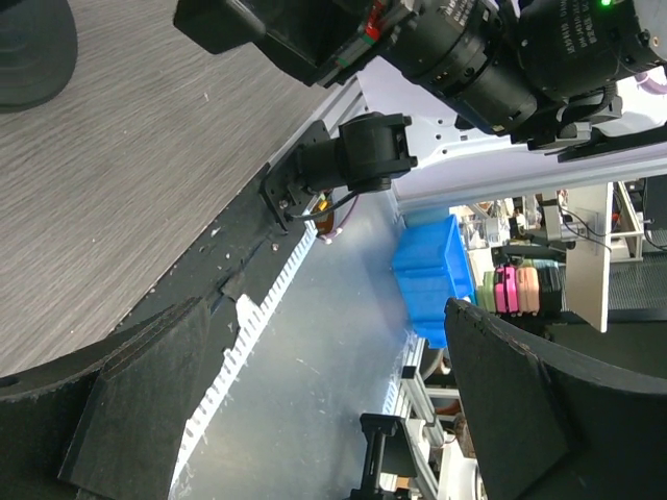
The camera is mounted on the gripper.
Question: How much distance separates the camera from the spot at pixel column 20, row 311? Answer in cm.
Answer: It's about 24.7 cm away.

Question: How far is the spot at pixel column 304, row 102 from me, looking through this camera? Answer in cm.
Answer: The spot at pixel column 304, row 102 sits about 58.5 cm away.

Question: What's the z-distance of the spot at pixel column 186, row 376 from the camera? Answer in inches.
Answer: Looks like 5.0 in.

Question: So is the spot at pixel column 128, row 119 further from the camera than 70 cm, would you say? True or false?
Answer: false

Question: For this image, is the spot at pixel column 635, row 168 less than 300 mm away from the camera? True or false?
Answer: false

